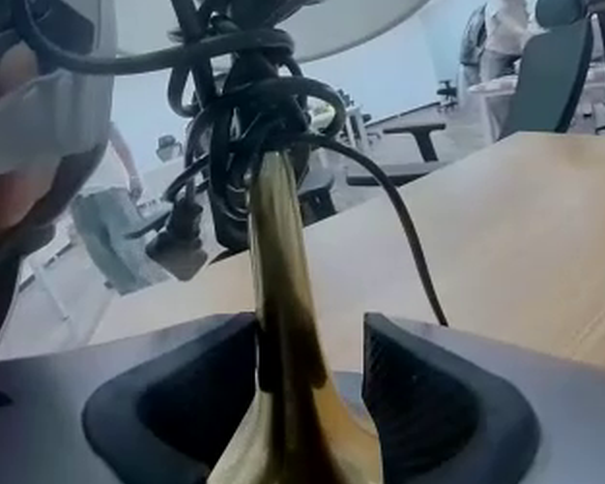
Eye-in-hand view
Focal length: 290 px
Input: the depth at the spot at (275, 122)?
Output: Approximately 93mm
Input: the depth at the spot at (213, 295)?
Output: Approximately 352mm
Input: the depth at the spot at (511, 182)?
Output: Approximately 351mm
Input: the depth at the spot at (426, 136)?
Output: Approximately 1022mm
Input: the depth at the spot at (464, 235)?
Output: Approximately 296mm
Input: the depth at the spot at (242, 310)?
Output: Approximately 309mm
